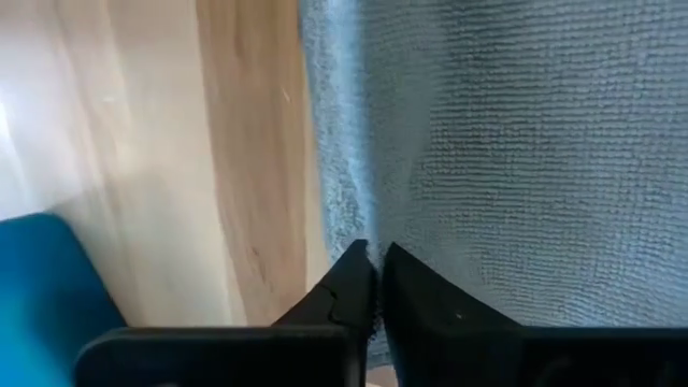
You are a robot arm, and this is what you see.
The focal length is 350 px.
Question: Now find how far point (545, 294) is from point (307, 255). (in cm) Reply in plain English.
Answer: The segment joining point (307, 255) and point (545, 294) has a length of 9.0 cm.

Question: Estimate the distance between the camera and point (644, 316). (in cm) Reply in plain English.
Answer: By my estimate, point (644, 316) is 10.8 cm from the camera.

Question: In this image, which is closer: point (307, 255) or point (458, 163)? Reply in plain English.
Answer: When point (307, 255) and point (458, 163) are compared by distance to the camera, the closer is point (458, 163).

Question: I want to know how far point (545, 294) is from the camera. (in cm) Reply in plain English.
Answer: Point (545, 294) appears at a camera distance of 11.6 cm.

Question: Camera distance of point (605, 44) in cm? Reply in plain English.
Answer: From the lens, point (605, 44) is about 9.1 cm away.

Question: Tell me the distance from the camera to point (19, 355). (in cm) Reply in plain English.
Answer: The range from the camera to point (19, 355) is 17.0 cm.

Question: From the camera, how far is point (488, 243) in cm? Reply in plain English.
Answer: The range from the camera to point (488, 243) is 11.7 cm.

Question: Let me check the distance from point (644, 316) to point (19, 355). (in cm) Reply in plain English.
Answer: Point (644, 316) and point (19, 355) are 26.5 cm apart.

